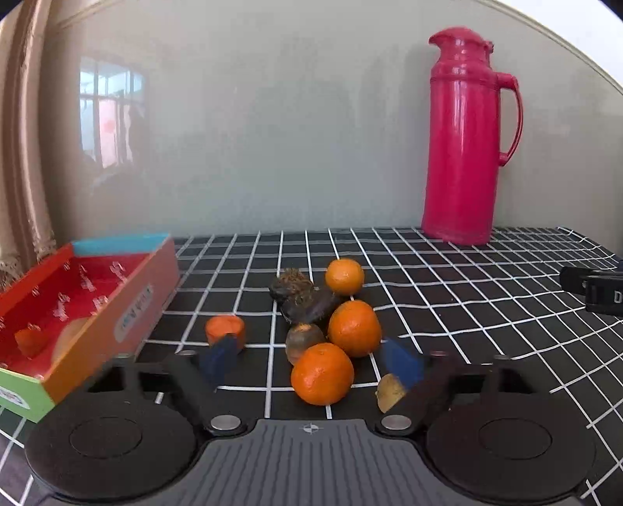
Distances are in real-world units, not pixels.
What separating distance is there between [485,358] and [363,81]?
0.474 meters

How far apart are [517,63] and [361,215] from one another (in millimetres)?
546

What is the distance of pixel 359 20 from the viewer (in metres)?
0.383

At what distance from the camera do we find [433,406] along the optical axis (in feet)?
0.216

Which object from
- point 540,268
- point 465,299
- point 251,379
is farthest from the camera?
point 540,268

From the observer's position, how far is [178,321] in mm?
258

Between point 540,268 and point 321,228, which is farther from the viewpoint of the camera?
point 321,228

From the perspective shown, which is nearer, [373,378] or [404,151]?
[373,378]

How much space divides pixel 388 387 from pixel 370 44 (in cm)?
54.1

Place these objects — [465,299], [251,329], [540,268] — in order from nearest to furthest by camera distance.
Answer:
[251,329] < [465,299] < [540,268]

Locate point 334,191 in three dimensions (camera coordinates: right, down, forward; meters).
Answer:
(0.041, -0.140, 0.514)

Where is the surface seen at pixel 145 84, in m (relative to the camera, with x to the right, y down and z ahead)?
(-0.311, -0.343, 0.396)

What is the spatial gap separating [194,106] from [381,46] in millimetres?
358

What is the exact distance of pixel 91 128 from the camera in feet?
1.345

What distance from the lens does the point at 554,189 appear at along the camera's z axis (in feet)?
1.761

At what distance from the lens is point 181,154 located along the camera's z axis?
1.513ft

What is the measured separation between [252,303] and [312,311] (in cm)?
8.4

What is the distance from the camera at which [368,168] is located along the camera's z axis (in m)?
0.501

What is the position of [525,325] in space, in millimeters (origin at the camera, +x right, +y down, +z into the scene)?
(223, 60, 238)

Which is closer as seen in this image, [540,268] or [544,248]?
[540,268]

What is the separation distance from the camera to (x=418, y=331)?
245 millimetres

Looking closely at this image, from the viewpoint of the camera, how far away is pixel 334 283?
29.4 cm

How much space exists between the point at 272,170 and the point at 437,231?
30.7 cm
